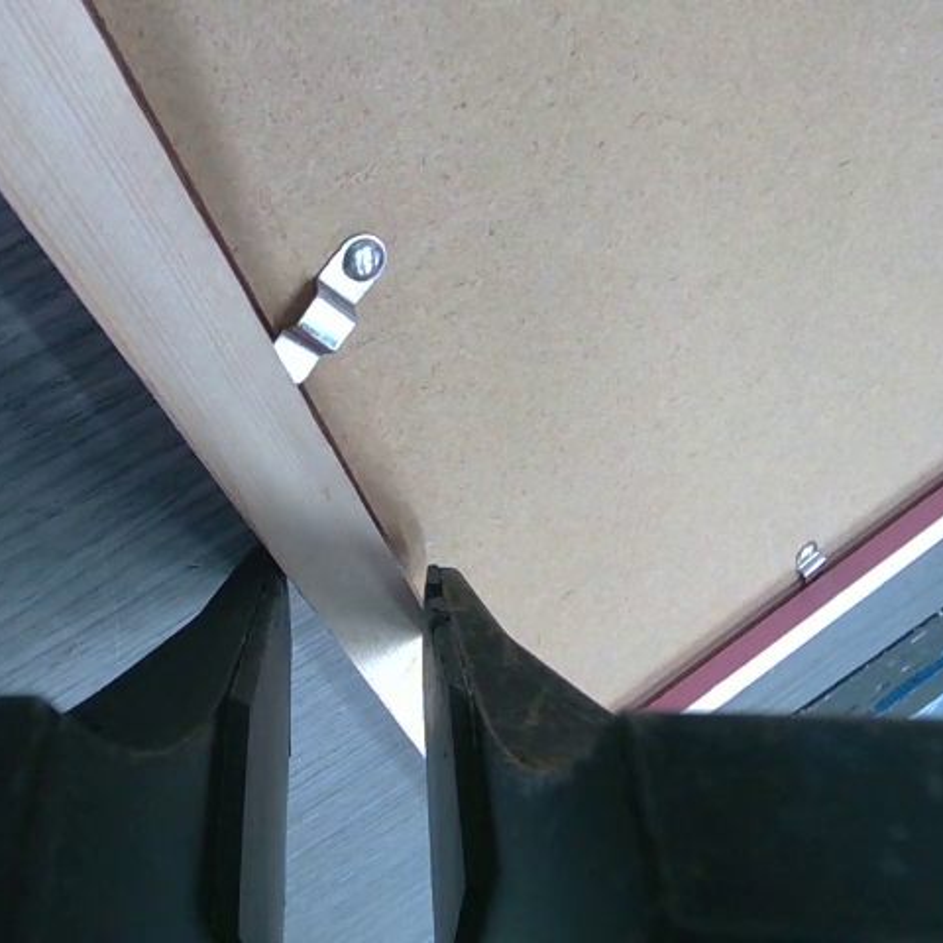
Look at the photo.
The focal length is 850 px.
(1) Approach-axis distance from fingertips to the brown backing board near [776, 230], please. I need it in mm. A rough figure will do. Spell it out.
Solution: forty-nine millimetres
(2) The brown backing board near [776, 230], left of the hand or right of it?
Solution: right
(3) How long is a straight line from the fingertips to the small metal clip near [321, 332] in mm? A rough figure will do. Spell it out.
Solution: forty-nine millimetres
